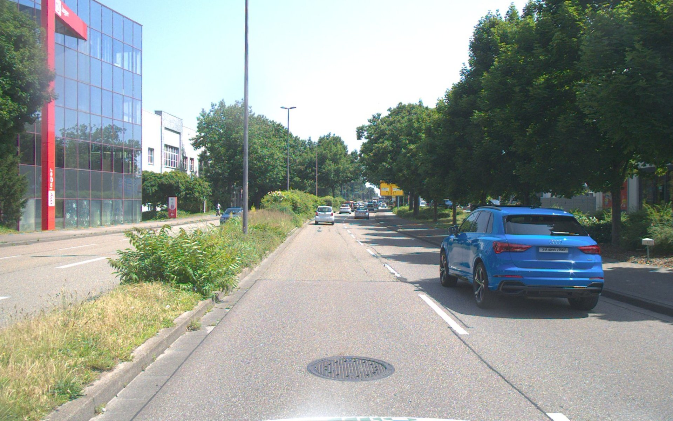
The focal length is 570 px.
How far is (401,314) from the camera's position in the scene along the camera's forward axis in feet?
27.8

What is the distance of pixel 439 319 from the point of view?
321 inches

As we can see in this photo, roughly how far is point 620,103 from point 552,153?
802 cm

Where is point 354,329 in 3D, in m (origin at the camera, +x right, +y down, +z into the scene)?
(0.16, 1.51, 7.32)

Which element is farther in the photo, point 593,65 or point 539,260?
point 593,65

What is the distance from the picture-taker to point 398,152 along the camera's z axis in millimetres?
54445

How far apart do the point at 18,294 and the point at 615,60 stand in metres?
12.5

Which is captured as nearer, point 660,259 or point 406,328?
point 406,328

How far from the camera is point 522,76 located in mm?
19046

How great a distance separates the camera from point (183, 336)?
22.0 ft

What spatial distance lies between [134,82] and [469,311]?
167 feet

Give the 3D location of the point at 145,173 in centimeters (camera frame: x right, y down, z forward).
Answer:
(-2181, -361, 6299)

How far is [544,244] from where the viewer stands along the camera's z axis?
7589mm

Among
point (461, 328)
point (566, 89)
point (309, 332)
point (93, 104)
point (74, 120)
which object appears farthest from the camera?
point (93, 104)

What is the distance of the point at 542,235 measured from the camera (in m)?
7.73

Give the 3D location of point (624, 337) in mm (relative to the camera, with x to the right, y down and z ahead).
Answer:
(3497, 1542, 7016)

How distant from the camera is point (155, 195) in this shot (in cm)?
6304

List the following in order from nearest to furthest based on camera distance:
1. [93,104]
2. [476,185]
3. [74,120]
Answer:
[476,185] → [74,120] → [93,104]

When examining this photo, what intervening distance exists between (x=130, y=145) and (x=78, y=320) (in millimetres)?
50275

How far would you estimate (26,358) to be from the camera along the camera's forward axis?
4.69 meters

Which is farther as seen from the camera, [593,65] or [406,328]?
[593,65]

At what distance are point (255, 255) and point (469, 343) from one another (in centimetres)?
888

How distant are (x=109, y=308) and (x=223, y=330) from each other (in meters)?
1.44
